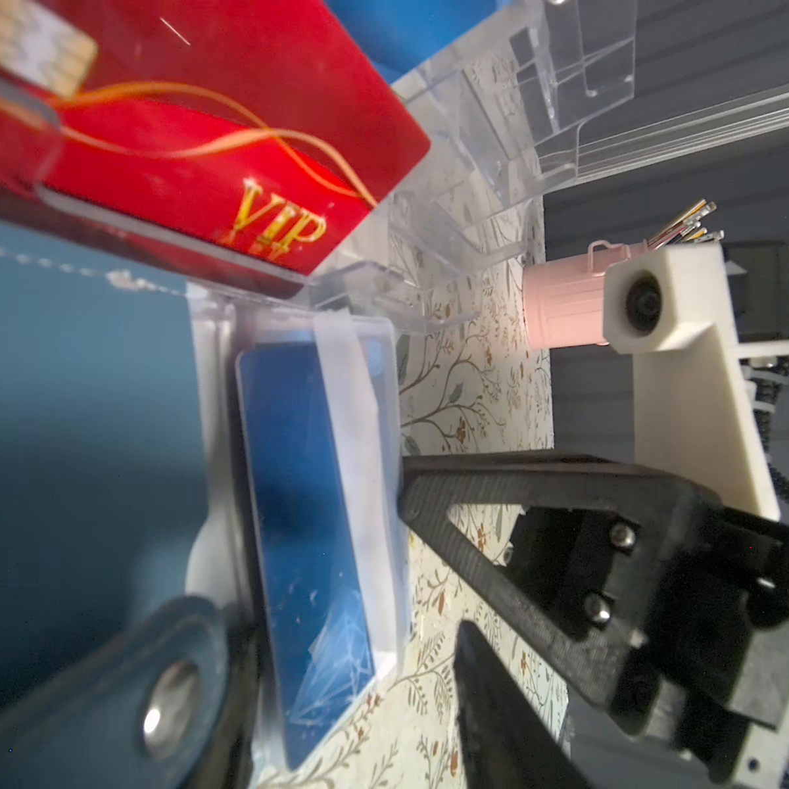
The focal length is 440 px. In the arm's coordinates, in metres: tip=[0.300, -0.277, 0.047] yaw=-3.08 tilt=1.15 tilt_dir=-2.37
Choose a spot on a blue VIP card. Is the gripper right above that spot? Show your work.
Blue VIP card: pixel (317, 628)
Spot straight below the gripper: (301, 640)
Error right in the image ≈ 0.005 m
Error up in the image ≈ 0.002 m
Image right, in the arm's axes = (cos(yaw), sin(yaw)) = (cos(-3.08), sin(-3.08)) = (-0.998, -0.062)
Image up, in the arm's axes = (-sin(yaw), cos(yaw)) = (0.062, -0.998)
Move = error right · image right + error up · image up = 0.005 · (-0.998, -0.062) + 0.002 · (0.062, -0.998) = (-0.005, -0.002) m
New position = tip + move = (0.300, -0.277) + (-0.005, -0.002) = (0.295, -0.279) m
Distance to move = √((-0.005)² + (-0.002)²) = 0.005 m
Lined up (within 0.02 m)? 0.005 < 0.02, so yes
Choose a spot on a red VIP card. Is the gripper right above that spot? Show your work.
Red VIP card: pixel (221, 121)
Spot straight below the gripper: (301, 640)
Error right in the image ≈ -0.042 m
Error up in the image ≈ 0.090 m
Image right, in the arm's axes = (cos(yaw), sin(yaw)) = (cos(-3.08), sin(-3.08)) = (-0.998, -0.062)
Image up, in the arm's axes = (-sin(yaw), cos(yaw)) = (0.062, -0.998)
Move = error right · image right + error up · image up = -0.042 · (-0.998, -0.062) + 0.090 · (0.062, -0.998) = (0.047, -0.087) m
New position = tip + move = (0.300, -0.277) + (0.047, -0.087) = (0.347, -0.364) m
Distance to move = √(0.047² + (-0.087)²) = 0.099 m
Lined up (within 0.02 m)? 0.099 ≥ 0.02, so no
